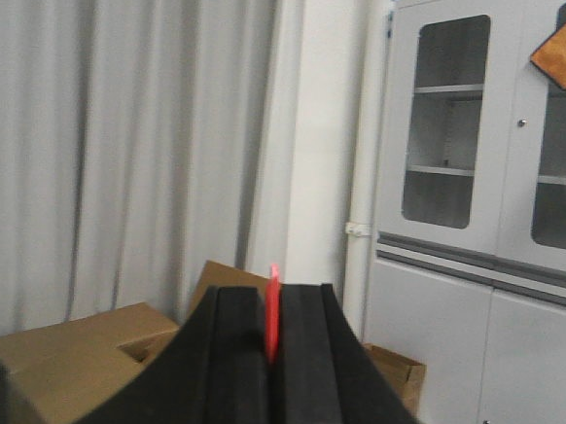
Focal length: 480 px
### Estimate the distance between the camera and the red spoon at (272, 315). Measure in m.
Around 0.1 m.

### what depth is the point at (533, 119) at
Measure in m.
It's 1.3 m away.

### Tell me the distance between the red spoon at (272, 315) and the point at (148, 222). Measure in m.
Around 1.5 m.

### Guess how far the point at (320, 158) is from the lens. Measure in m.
About 1.8 m.

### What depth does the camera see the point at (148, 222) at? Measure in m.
About 1.5 m.

